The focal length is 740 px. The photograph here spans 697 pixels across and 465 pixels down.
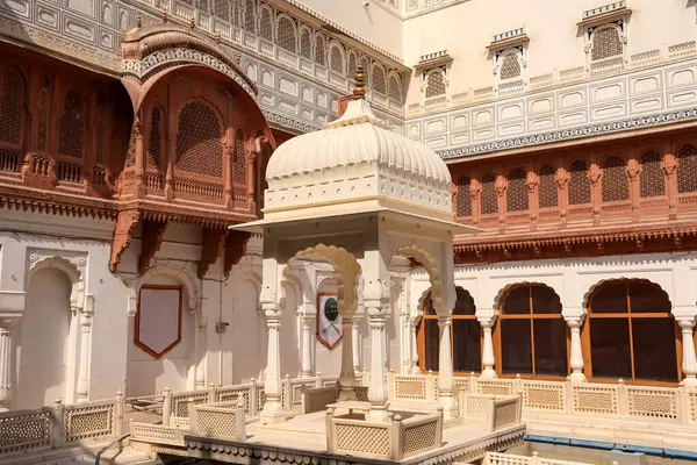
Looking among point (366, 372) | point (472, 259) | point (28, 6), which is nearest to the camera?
point (28, 6)

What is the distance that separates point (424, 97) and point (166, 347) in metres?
12.5

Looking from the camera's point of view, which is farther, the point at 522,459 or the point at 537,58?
the point at 537,58

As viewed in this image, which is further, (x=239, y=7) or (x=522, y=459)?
(x=239, y=7)

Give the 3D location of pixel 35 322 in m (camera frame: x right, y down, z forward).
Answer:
(-5.63, 1.62, 13.22)

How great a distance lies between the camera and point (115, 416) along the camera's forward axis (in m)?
12.1

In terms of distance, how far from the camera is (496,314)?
2094 cm

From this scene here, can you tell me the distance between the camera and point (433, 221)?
11.6m

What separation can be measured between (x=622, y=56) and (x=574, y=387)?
977 cm

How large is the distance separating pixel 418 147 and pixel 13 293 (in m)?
7.32

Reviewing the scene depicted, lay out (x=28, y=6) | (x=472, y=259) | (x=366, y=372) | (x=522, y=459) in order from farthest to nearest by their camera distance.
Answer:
(x=472, y=259), (x=366, y=372), (x=28, y=6), (x=522, y=459)

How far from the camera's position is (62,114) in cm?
1369

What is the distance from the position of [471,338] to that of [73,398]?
41.0ft

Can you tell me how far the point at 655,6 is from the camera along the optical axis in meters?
19.8

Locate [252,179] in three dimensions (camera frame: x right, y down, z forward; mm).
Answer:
(-2160, -1191, 16578)

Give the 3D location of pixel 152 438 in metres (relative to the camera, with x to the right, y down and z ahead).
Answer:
(-3.18, 3.35, 11.94)

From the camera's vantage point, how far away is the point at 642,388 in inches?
574

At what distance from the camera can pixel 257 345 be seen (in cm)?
1759

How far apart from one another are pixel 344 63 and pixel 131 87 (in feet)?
28.8

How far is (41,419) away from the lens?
36.1 feet

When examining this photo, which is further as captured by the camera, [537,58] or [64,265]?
[537,58]

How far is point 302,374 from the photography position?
18.5 meters

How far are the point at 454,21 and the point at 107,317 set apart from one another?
15.2 meters
